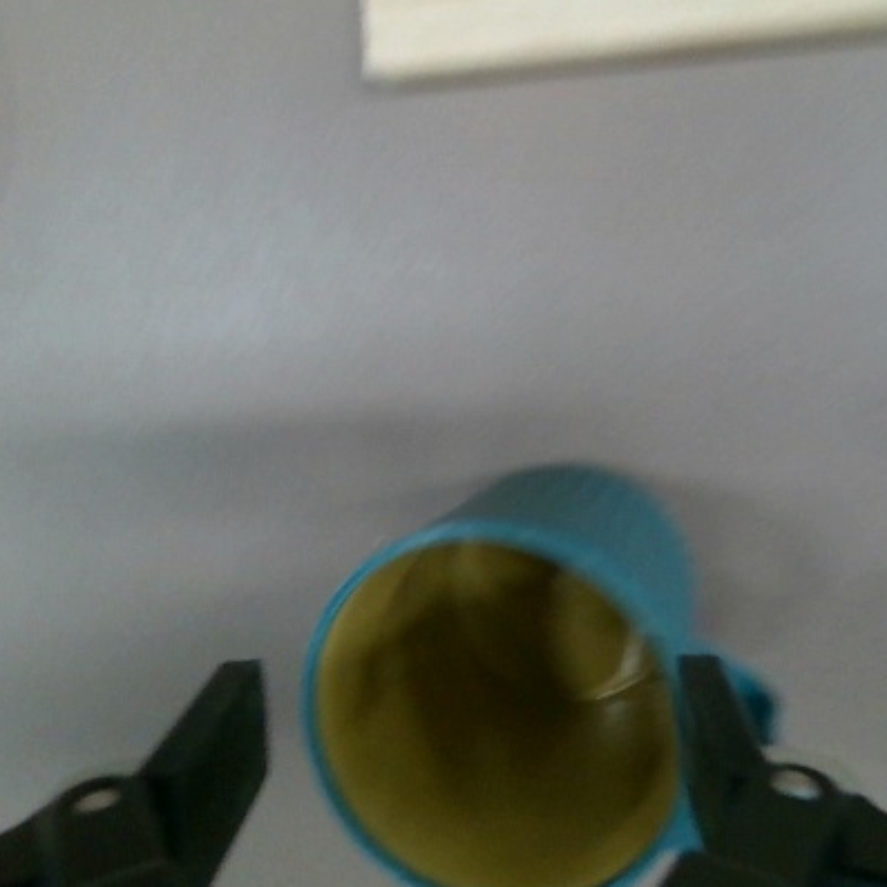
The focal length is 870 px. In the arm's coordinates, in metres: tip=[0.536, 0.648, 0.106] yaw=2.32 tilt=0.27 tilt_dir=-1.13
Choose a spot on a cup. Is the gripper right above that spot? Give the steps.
Cup: pixel (501, 727)
Going straight down, the gripper lands at: (567, 567)
Gap right in the image ≈ -0.014 m
Gap up in the image ≈ -0.039 m
Image right, in the arm's axes = (cos(yaw), sin(yaw)) = (cos(2.32), sin(2.32)) = (-0.681, 0.732)
Image up, in the arm's axes = (-sin(yaw), cos(yaw)) = (-0.732, -0.681)
Move = gap right · image right + gap up · image up = -0.014 · (-0.681, 0.732) + (-0.039) · (-0.732, -0.681) = (0.038, 0.016) m
New position = tip + move = (0.536, 0.648) + (0.038, 0.016) = (0.574, 0.664) m
Distance to move = √(0.038² + 0.016²) = 0.041 m
Lined up (within 0.02 m)? 0.041 ≥ 0.02, so no
